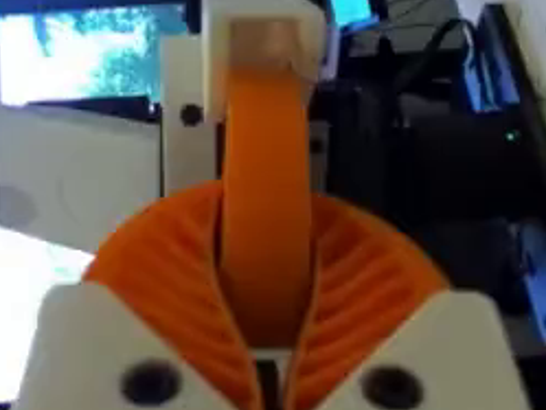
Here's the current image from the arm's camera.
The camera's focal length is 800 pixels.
depth check: the spot at (x=516, y=237) beyond the spot at (x=119, y=314)?
(a) No
(b) Yes
=> (b) Yes
depth check: the spot at (x=441, y=158) beyond the spot at (x=472, y=29)?
(a) No
(b) Yes
=> (a) No
depth check: the spot at (x=174, y=134) beyond the spot at (x=474, y=400)?
(a) Yes
(b) No
=> (a) Yes
please estimate depth for the spot at (x=51, y=343)
(a) 10 inches
(b) 5 inches
=> (b) 5 inches
